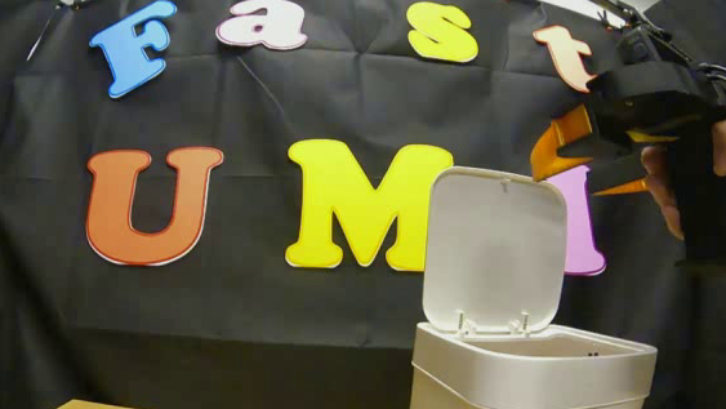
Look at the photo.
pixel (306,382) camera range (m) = 0.683
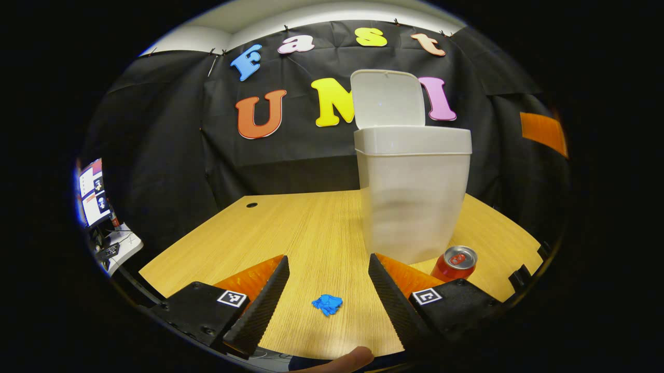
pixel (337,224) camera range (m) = 0.465
